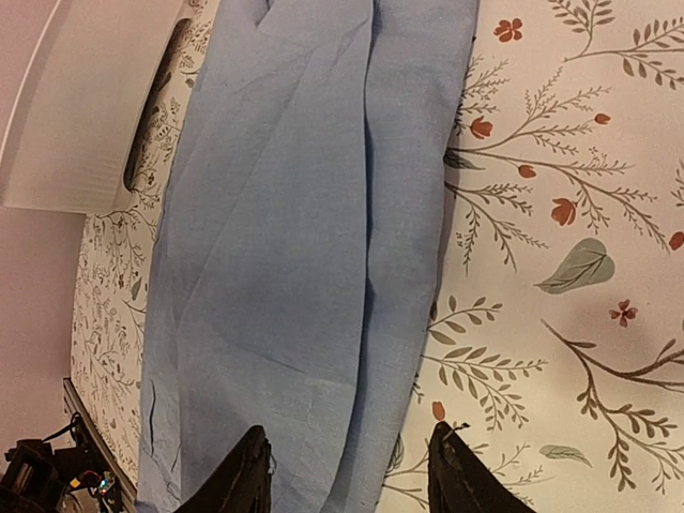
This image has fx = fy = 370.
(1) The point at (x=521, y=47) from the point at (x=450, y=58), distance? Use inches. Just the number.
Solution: 1.5
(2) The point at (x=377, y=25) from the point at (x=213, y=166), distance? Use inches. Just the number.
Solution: 6.0
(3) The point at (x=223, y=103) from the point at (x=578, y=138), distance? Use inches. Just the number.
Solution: 9.6
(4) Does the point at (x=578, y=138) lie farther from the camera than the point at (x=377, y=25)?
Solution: No
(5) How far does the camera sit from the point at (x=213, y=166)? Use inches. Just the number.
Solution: 10.0
